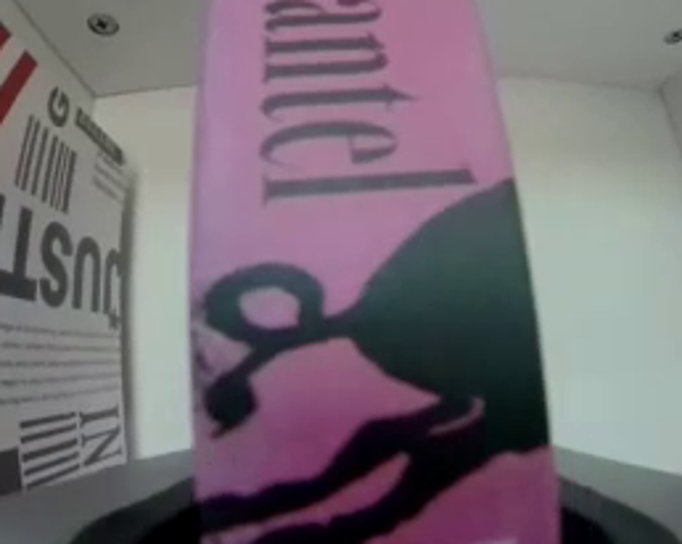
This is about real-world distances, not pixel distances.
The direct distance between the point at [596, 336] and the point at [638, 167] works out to 11.6 centimetres.
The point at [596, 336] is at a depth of 19.5 centimetres.
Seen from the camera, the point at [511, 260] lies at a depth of 6.0 centimetres.
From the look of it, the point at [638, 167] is 21.2 centimetres from the camera.
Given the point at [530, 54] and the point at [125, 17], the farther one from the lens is the point at [530, 54].
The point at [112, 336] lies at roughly 16.7 centimetres from the camera.
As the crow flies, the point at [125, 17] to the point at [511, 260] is 19.6 centimetres.
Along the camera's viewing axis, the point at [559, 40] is 18.1 centimetres out.
